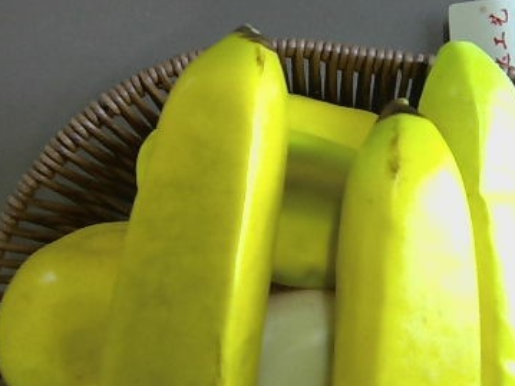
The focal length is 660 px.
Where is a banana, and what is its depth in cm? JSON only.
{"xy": [187, 310], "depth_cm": 17.0}
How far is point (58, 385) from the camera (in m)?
0.200
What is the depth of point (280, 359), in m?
0.203
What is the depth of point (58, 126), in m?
0.286
